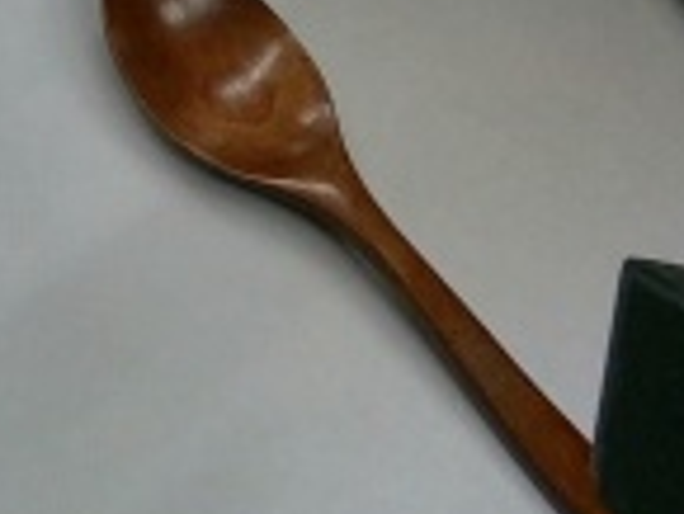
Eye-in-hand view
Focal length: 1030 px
What's the depth to the spot at (101, 351)?
20.0 cm.
Distance from camera: which is greater, the spot at (101, 87) or the spot at (492, 2)?
The spot at (492, 2).
Who's farther from the camera here, the spot at (191, 440) or the spot at (615, 223)?
The spot at (615, 223).
Say how far the spot at (398, 186) is from the spot at (615, 223).
5.4 cm.
What is the depth value of the spot at (577, 271)?
24.9 cm.
